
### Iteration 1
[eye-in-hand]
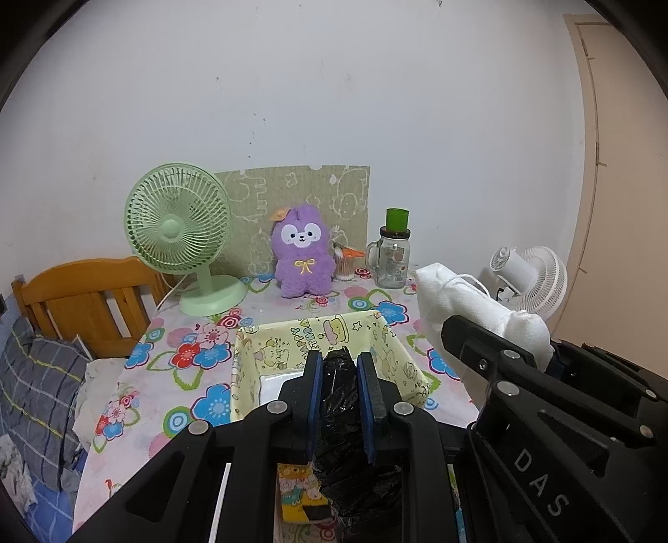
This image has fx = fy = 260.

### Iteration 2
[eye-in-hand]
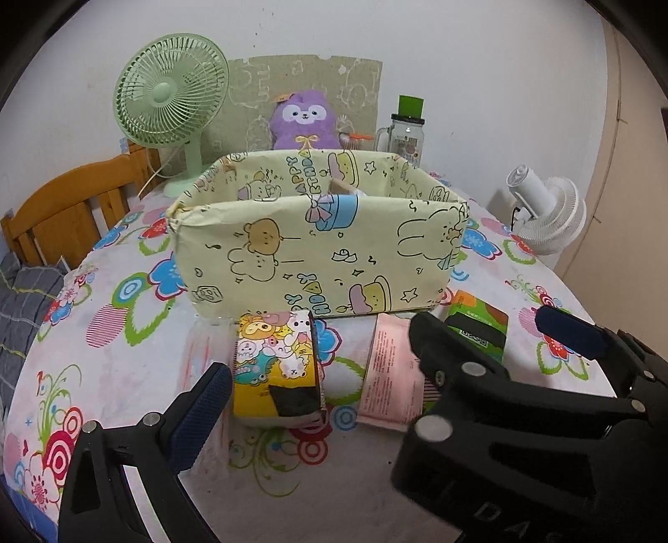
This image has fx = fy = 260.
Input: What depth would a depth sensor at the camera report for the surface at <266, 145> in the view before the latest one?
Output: roughly 52.9 centimetres
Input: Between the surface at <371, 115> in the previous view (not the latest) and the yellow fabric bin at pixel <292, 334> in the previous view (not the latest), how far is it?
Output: roughly 56.0 centimetres
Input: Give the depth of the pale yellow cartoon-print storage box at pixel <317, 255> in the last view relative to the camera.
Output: roughly 15.3 centimetres
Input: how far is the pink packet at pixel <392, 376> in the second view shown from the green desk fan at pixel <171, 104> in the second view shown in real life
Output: roughly 46.6 centimetres
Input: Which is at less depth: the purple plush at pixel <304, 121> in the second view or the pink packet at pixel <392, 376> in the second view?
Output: the pink packet
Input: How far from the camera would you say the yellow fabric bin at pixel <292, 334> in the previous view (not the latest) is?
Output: roughly 33.4 centimetres
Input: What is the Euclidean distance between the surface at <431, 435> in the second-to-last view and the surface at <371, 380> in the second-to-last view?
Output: roughly 3.5 centimetres
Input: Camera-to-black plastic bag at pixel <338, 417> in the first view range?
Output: roughly 9.9 centimetres
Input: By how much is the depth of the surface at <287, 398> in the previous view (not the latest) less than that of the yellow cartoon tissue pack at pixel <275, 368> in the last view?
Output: 5.4 centimetres
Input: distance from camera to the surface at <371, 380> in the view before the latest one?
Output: roughly 9.2 centimetres
